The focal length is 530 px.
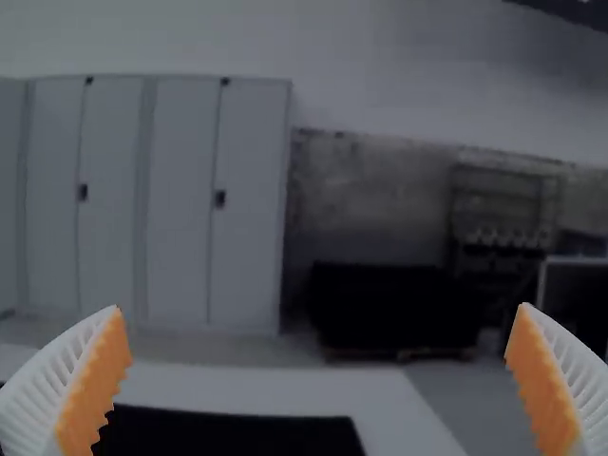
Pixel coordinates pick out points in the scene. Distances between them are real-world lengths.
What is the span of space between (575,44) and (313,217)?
2.694 m

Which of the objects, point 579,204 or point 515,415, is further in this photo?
point 579,204

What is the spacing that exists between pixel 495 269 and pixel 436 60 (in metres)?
1.723

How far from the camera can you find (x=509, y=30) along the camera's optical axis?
360.3cm

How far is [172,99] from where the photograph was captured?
3366 millimetres

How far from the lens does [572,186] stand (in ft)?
13.069

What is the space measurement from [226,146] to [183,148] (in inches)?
11.61

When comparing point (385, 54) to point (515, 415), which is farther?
point (385, 54)

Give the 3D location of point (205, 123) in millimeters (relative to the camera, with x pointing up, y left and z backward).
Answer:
(774, 710, -3423)

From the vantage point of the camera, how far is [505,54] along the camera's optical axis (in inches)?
145.33

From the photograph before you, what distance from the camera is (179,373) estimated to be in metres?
1.095

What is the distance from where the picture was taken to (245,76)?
11.222 feet

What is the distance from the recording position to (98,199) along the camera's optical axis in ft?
11.115

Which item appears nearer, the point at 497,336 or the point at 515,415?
the point at 515,415

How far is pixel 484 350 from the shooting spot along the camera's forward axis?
11.883 feet

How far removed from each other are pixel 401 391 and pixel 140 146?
2.835 meters

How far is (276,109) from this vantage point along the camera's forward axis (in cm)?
346.3

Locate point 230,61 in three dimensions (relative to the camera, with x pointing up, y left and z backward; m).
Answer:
(1.215, 0.555, -3.408)

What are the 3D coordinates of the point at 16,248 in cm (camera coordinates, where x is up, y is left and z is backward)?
(-7.5, 209.7, -318.6)

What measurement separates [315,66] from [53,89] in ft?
6.346

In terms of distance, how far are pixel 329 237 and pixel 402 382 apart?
295.4 centimetres
